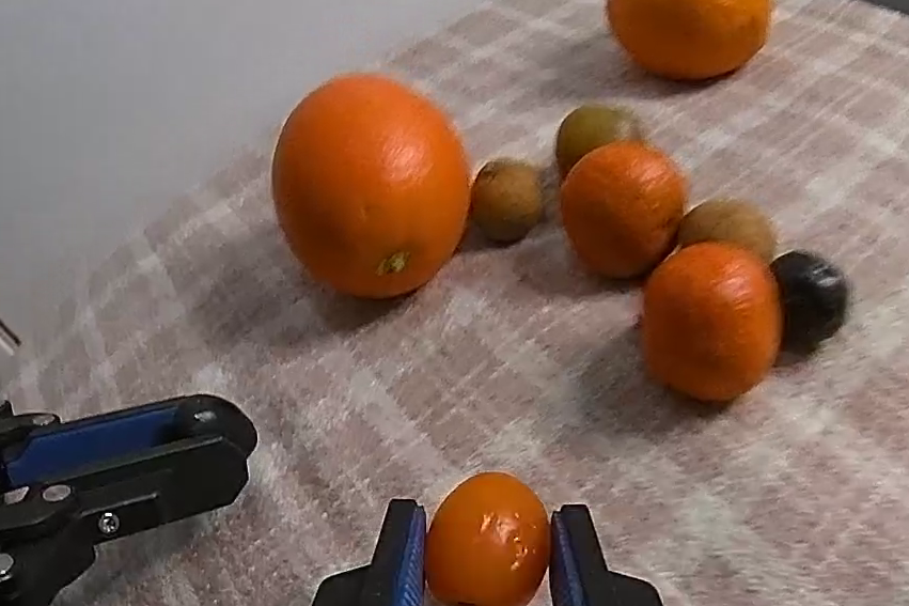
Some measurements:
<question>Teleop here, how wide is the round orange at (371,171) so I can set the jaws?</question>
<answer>about 2.4 inches</answer>
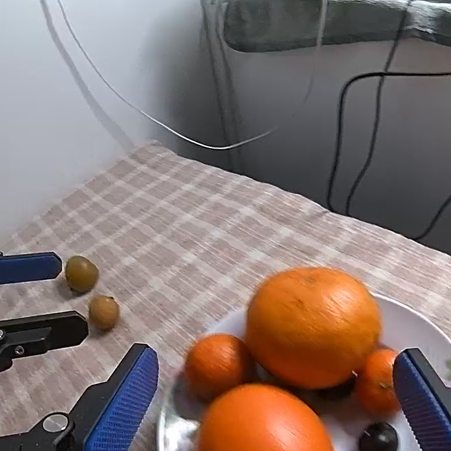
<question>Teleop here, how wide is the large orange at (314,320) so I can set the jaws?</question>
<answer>about 2.7 inches</answer>
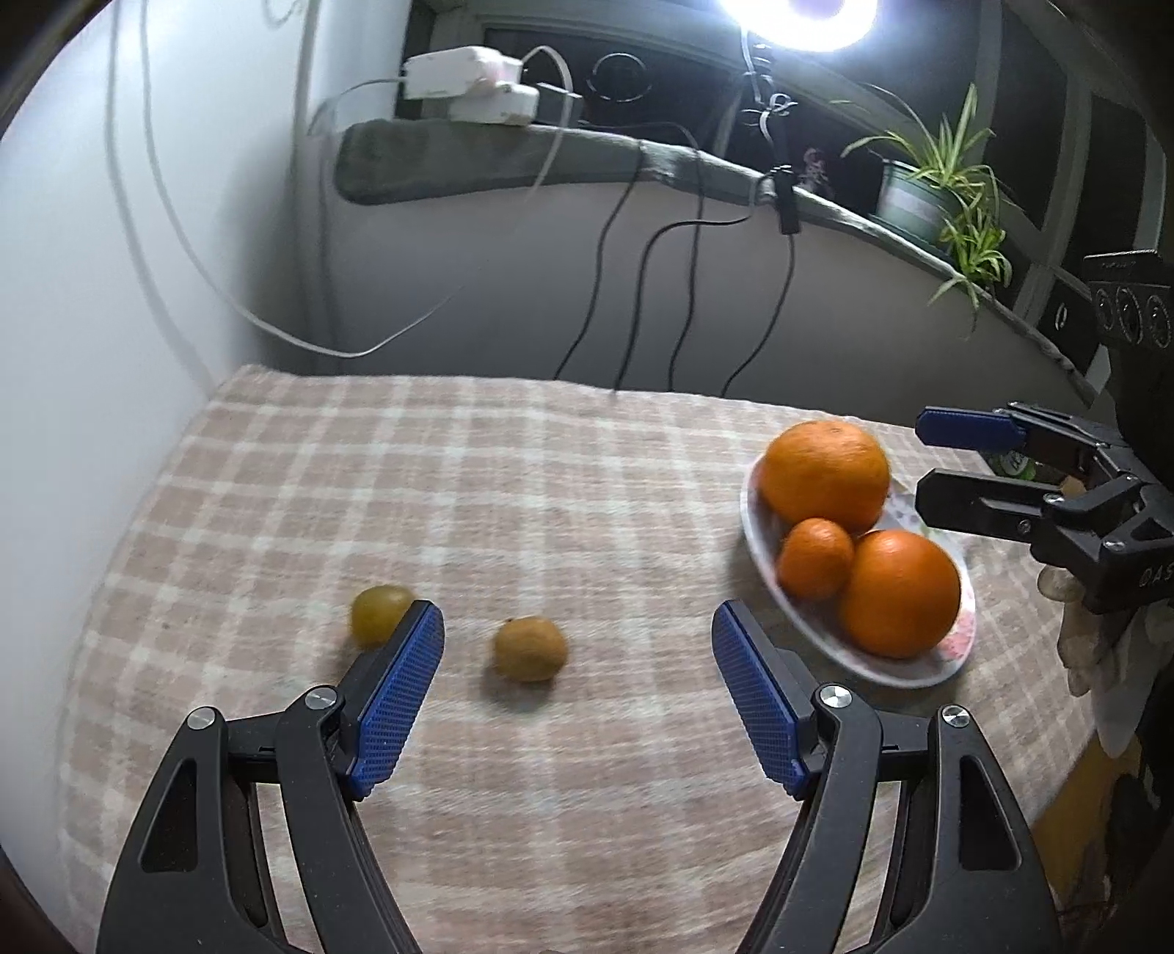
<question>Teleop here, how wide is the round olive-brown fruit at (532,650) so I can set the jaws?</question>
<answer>about 1.1 inches</answer>
